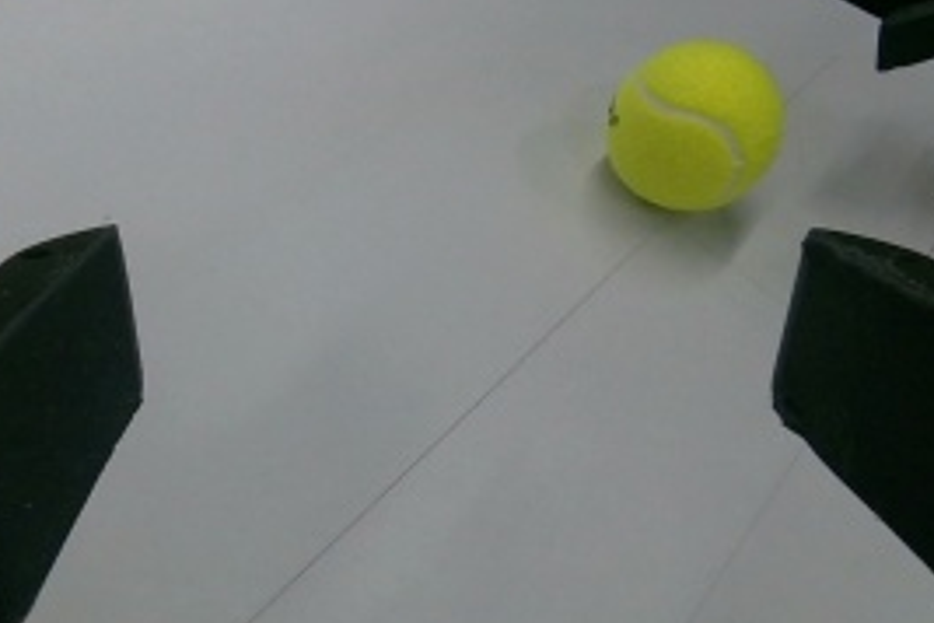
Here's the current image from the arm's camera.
true width of the fuzzy yellow-green tennis ball - 6 centimetres
